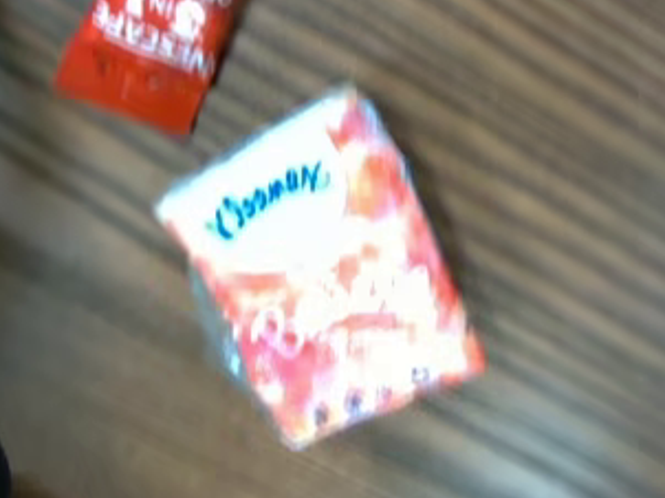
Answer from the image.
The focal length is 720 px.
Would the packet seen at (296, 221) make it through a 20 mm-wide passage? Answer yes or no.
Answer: no
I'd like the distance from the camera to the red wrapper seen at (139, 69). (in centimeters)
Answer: Estimated at 17.2 cm.
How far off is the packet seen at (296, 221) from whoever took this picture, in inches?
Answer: I'd say 6.3 in.
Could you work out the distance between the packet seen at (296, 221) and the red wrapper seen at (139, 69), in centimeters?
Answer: Approximately 5.5 cm.
